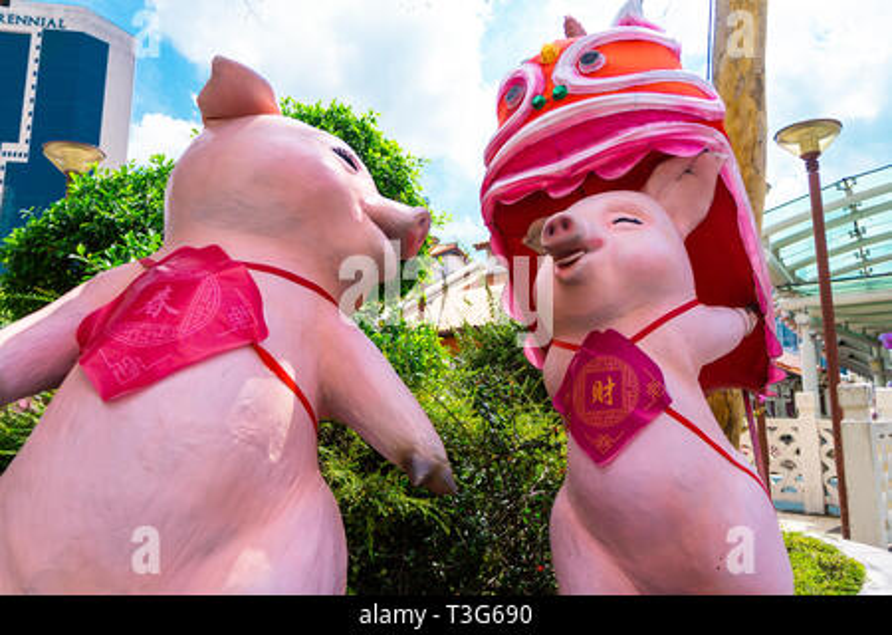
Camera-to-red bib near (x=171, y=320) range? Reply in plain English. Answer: Close to 1.46 meters.
